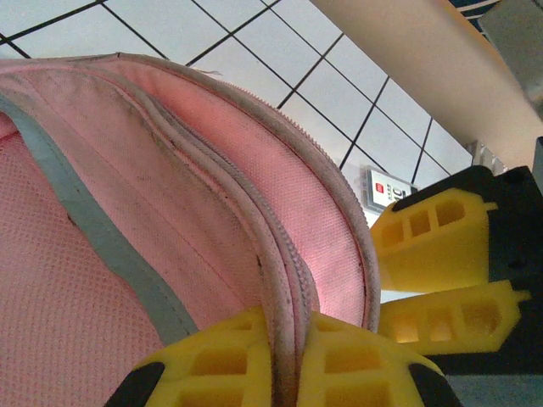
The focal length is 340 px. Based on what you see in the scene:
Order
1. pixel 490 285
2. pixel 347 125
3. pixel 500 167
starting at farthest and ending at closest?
pixel 500 167 > pixel 347 125 > pixel 490 285

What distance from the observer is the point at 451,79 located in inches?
21.77

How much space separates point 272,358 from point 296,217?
0.04m

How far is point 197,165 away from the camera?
10.8 centimetres

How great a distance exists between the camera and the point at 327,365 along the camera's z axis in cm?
6.8

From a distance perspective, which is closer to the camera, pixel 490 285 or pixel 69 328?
pixel 490 285

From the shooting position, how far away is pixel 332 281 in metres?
0.10

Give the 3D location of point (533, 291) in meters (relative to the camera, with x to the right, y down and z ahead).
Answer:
(0.072, 0.024, 0.091)

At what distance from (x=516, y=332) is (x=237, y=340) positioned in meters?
0.07

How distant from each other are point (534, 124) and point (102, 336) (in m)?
0.67

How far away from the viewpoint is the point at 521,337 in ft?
0.28

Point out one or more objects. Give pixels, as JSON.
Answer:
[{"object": "student bag", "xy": [170, 213]}]

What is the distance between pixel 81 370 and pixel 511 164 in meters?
0.71

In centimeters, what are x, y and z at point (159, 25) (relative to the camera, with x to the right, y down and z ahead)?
(-11.7, -19.1, 35.2)

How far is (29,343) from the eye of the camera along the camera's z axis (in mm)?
166

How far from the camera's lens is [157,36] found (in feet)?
1.13

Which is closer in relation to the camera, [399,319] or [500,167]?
[399,319]

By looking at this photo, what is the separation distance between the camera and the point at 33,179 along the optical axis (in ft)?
0.64
